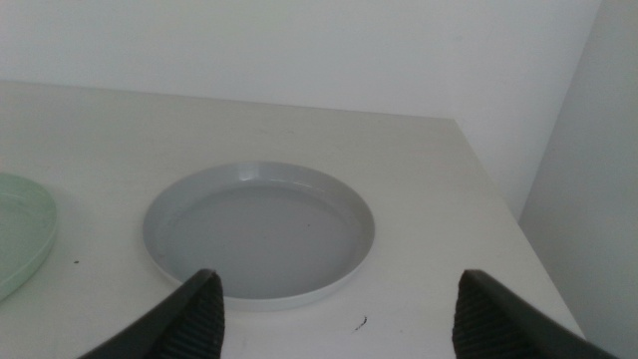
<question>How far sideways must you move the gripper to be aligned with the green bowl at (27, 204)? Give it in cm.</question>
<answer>Left by 26.1 cm.</answer>
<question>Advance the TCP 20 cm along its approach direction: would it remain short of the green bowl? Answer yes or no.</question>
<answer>Yes.</answer>
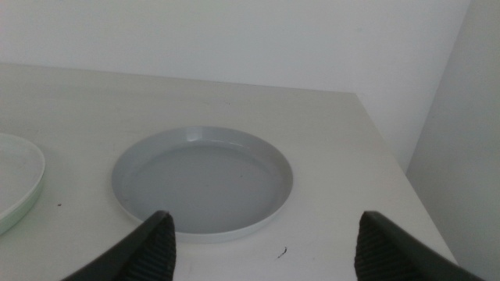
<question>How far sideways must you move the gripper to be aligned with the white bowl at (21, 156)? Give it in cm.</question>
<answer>Left by 26.5 cm.</answer>
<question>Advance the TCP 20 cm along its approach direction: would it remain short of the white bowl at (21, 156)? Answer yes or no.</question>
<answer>Yes.</answer>
